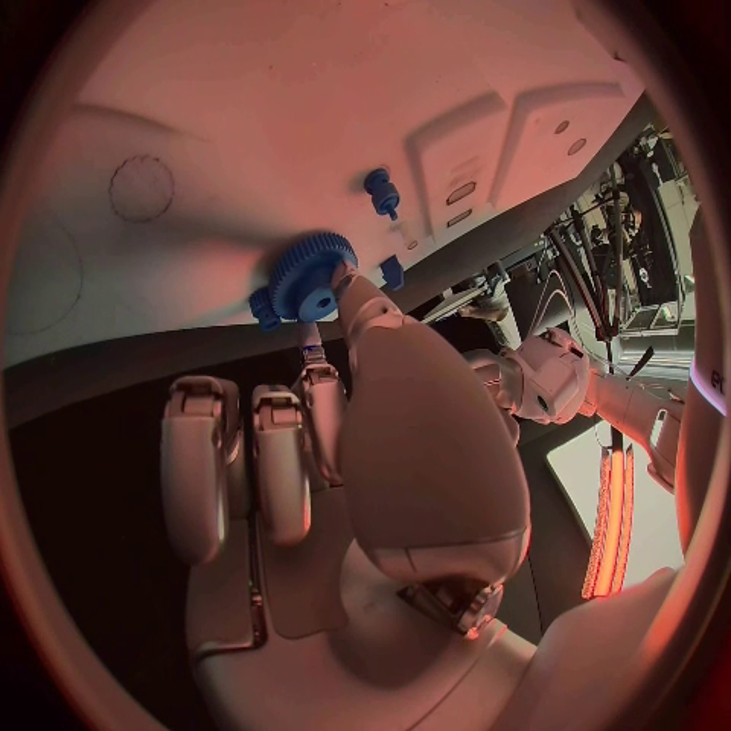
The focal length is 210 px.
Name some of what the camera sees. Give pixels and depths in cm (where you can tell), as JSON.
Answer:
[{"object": "white board", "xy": [230, 124]}, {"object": "gear", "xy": [311, 274], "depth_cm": 11.8}]

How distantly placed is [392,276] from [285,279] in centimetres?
11.3

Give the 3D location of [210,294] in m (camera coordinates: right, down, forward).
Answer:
(-0.092, -0.035, 0.104)

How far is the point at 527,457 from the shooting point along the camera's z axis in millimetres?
1639

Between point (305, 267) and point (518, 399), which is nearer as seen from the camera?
point (305, 267)

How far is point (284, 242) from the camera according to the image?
0.104 m

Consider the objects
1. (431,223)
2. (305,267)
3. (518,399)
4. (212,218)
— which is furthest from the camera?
(518,399)

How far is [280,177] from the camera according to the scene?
0.215 ft

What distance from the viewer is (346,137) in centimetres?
6.1

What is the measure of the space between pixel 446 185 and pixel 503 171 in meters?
0.054

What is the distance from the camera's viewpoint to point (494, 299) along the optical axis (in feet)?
4.227

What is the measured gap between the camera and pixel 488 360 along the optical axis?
22.6cm

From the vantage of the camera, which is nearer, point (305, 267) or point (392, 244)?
point (305, 267)

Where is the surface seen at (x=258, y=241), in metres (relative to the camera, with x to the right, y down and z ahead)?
(-0.053, -0.051, 0.092)

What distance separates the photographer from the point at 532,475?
56.46 inches

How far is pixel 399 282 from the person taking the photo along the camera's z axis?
19.1 centimetres

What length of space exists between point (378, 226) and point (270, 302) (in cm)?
8.7

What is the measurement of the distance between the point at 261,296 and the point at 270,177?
7.9 centimetres
